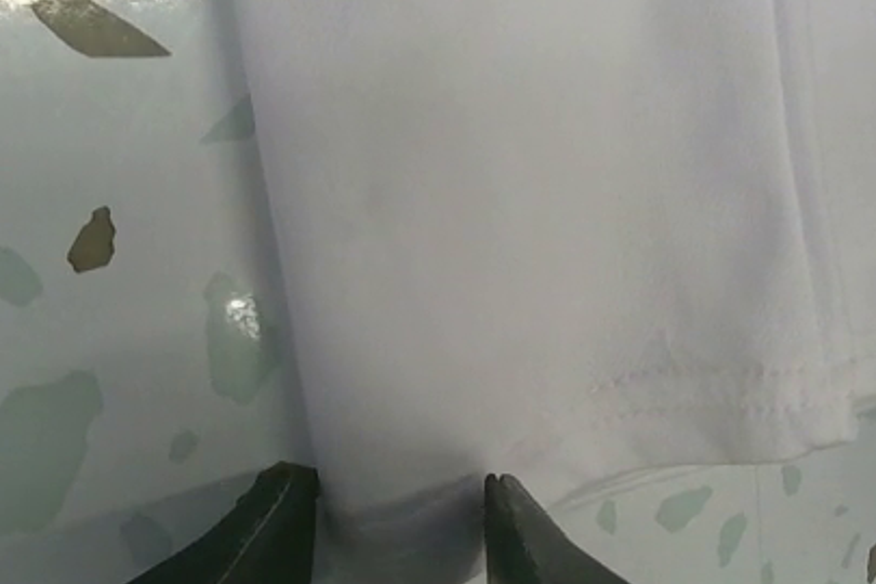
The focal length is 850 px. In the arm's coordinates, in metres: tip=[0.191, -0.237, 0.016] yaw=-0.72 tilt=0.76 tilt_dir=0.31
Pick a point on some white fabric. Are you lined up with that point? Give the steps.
White fabric: pixel (647, 115)
Where the gripper would land, going straight down: (388, 484)
Offset right in the picture: about 0.055 m
Offset up in the picture: about 0.065 m
Picture right, in the arm's axes = (cos(yaw), sin(yaw)) = (cos(-0.72), sin(-0.72)) = (0.752, -0.659)
Picture up, in the arm's axes = (-sin(yaw), cos(yaw)) = (0.659, 0.752)
Move = offset right * picture right + offset up * picture up = 0.055 * (0.752, -0.659) + 0.065 * (0.659, 0.752) = (0.084, 0.013) m
Target = tip + move = (0.191, -0.237) + (0.084, 0.013) = (0.275, -0.224) m
Length of the move = sqrt(0.084^2 + 0.013^2) = 0.085 m
Lined up (within 0.02 m)? 0.085 >= 0.02, so no
